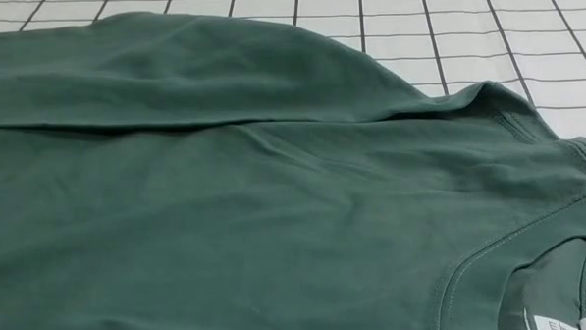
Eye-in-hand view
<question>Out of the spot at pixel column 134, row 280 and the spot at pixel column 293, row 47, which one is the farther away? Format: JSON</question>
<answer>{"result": "spot at pixel column 293, row 47"}</answer>
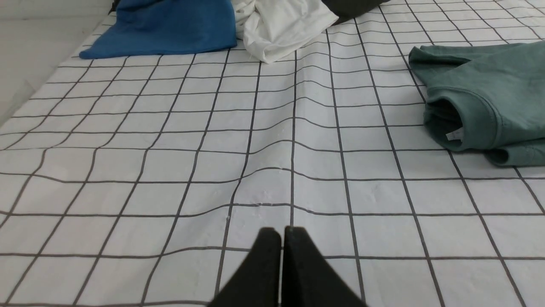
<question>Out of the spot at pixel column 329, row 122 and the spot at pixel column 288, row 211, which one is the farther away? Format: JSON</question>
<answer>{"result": "spot at pixel column 329, row 122"}</answer>
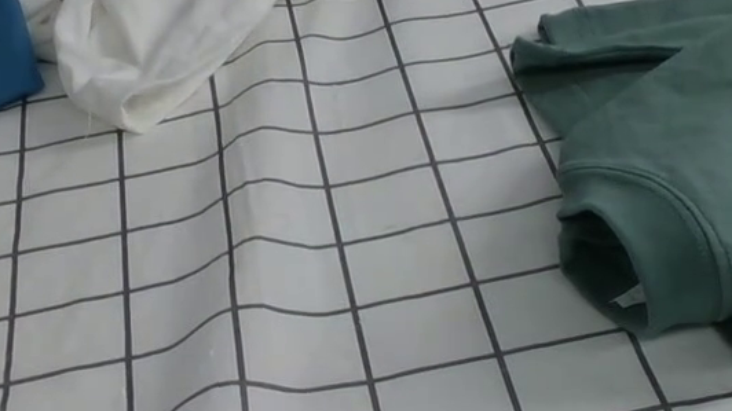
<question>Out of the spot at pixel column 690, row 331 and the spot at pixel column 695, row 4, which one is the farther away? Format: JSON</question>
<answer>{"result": "spot at pixel column 695, row 4"}</answer>
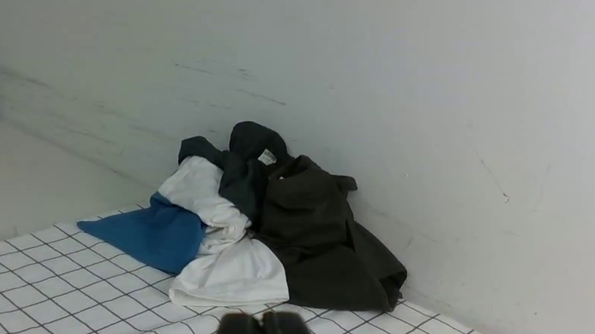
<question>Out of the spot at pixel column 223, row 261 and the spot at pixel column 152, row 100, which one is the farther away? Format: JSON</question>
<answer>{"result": "spot at pixel column 152, row 100"}</answer>
